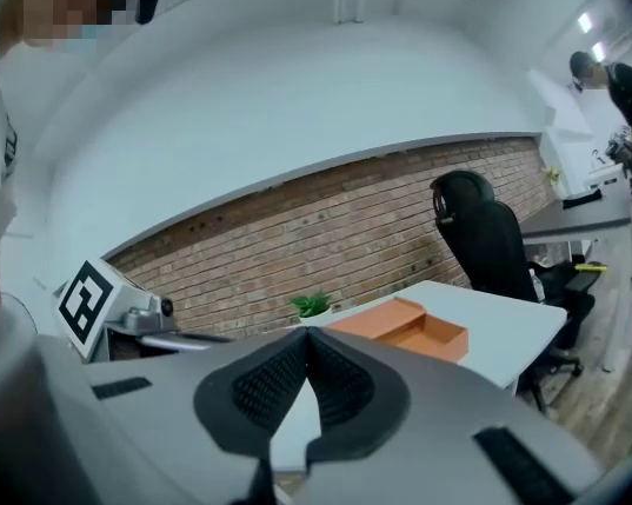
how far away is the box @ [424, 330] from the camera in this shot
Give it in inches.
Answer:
approx. 15.4 inches
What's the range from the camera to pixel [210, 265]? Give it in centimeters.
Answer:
approx. 90.7 centimeters
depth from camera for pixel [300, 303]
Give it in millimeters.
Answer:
approx. 566 millimeters
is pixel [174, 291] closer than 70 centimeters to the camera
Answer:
no
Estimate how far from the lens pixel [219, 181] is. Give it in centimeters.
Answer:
approx. 77.7 centimeters
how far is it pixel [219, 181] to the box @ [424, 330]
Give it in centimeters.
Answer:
approx. 100.5 centimeters
